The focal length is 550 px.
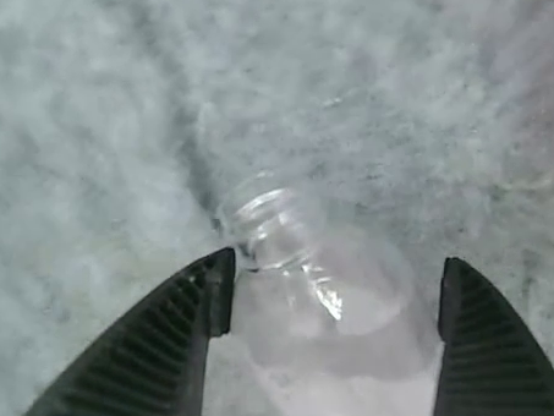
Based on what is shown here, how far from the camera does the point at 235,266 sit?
0.436ft

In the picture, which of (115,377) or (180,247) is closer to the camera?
(115,377)

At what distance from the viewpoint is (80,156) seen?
0.128m

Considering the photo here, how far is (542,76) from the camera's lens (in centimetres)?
12.0

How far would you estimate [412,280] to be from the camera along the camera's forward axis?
14.2 centimetres

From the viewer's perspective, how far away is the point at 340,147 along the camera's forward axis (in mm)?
127

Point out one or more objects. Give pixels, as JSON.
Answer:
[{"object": "clear bottle", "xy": [318, 333]}]

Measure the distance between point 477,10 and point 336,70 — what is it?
3.2 centimetres

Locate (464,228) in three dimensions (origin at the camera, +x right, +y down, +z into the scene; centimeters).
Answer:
(4.7, 0.5, 13.7)

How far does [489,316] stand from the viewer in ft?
0.350

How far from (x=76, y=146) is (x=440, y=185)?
85mm

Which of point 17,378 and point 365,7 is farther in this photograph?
point 17,378

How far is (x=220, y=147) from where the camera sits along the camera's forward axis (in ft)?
0.416

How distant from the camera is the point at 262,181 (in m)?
0.131

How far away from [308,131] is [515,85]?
0.156 ft

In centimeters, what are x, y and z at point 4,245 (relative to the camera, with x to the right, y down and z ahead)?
(-6.6, 0.9, 13.8)

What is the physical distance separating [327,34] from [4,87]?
71 millimetres
